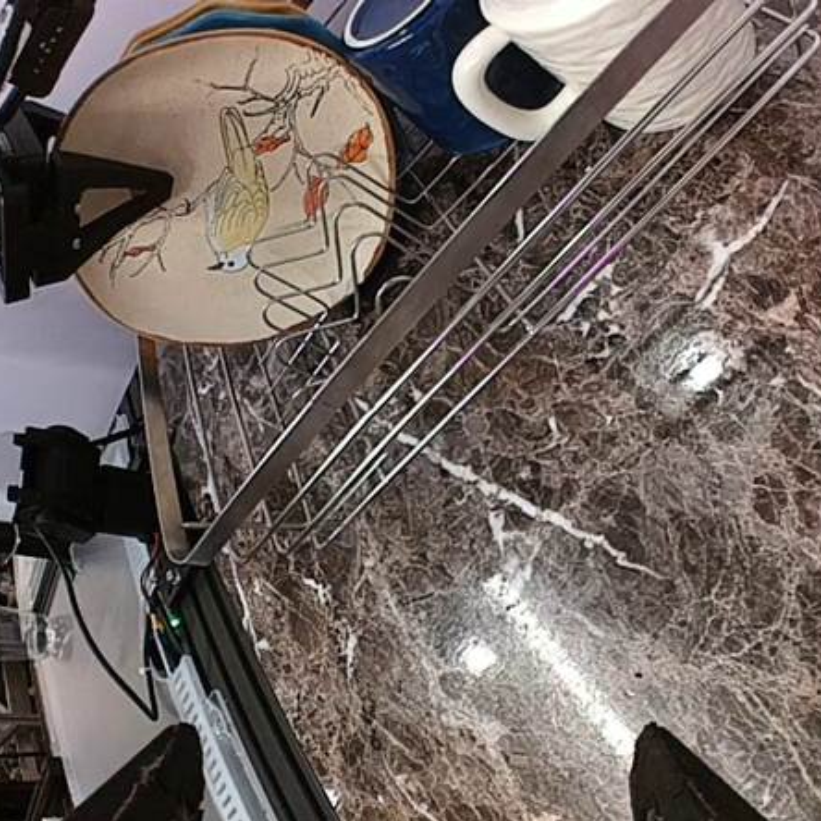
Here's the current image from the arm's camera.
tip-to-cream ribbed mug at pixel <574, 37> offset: 5.7 cm to the right, 13.7 cm up and 17.6 cm forward
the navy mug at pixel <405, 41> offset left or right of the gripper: 0.6 cm to the left
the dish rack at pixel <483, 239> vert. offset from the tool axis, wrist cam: 6.2 cm up
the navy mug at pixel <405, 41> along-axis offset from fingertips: 24.3 cm
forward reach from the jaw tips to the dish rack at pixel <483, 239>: 14.8 cm
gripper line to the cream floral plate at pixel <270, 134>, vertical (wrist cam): 10.6 cm up
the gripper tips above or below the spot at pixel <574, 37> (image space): below
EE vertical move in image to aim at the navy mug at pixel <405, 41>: up
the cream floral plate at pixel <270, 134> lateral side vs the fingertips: left
